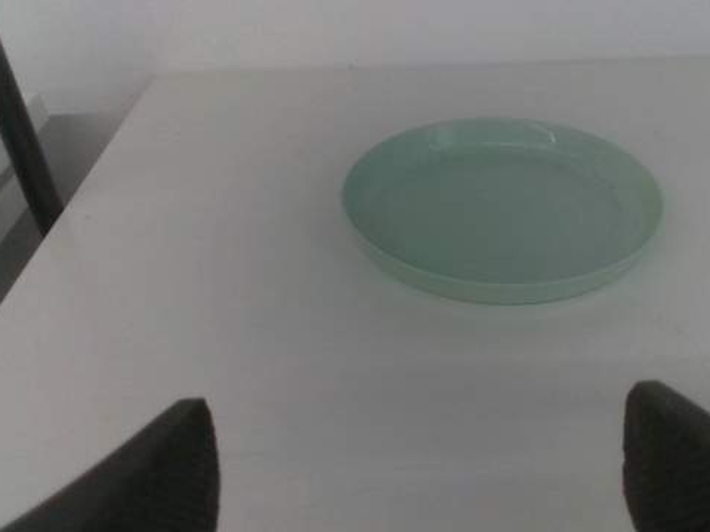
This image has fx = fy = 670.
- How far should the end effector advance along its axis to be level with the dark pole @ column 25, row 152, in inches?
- 11.6 inches
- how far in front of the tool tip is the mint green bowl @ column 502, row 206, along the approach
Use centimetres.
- 30.1 centimetres
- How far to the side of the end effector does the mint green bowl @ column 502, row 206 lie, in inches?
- right by 2.2 inches
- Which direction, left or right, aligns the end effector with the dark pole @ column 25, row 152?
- left
